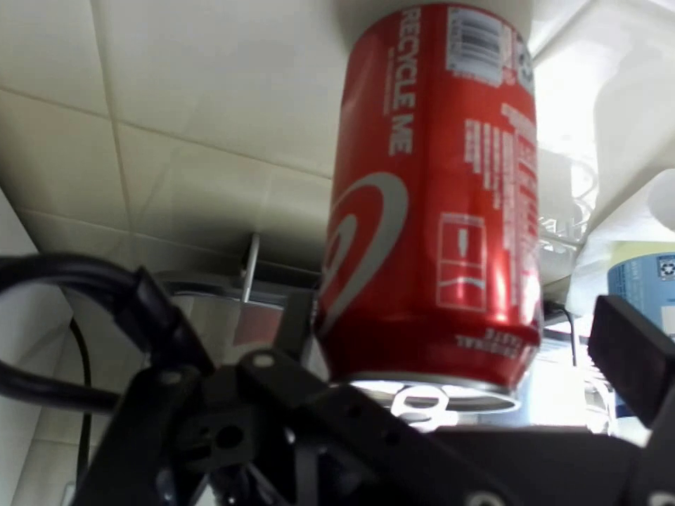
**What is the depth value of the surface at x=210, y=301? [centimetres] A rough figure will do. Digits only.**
32

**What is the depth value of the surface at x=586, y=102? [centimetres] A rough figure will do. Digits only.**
20

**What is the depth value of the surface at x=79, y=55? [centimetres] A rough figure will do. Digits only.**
22

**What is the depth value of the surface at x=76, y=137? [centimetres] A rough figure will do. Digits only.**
28

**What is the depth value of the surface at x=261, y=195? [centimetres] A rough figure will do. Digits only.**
31

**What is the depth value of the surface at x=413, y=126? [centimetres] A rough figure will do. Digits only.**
14

